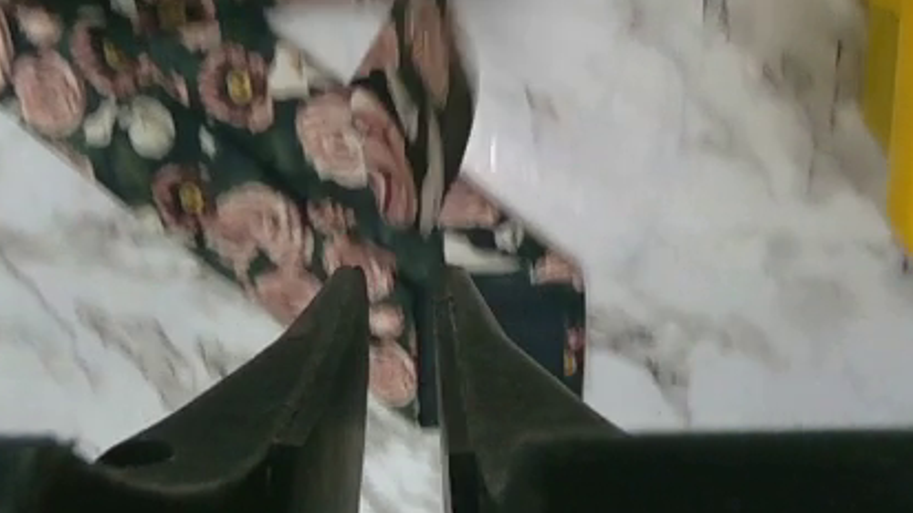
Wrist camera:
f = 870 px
1. The fabric located at column 129, row 47, left of the hand or right of it?
left
2. how much further forward from the gripper tips to the fabric located at column 129, row 47
Measure in centimetres. Roughly is fine.
11
